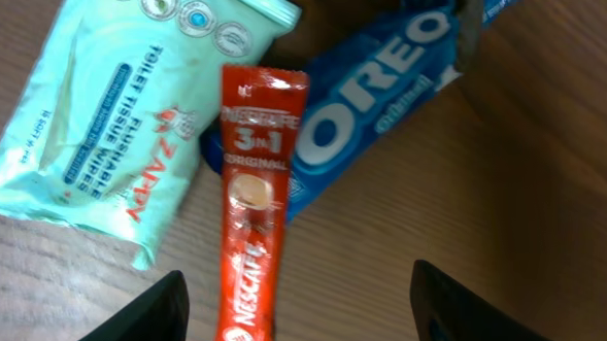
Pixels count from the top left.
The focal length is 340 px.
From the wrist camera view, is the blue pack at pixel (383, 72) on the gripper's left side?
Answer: No.
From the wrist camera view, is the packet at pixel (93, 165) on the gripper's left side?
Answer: Yes.
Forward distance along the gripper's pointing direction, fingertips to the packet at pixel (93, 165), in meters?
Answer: Close to 0.040 m.
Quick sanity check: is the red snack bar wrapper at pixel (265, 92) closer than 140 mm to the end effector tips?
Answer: Yes.
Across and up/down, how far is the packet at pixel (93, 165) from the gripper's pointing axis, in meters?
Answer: Move the gripper 0.073 m left and 0.023 m up.
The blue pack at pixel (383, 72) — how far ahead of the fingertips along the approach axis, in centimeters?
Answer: 7.5 cm from the fingertips.
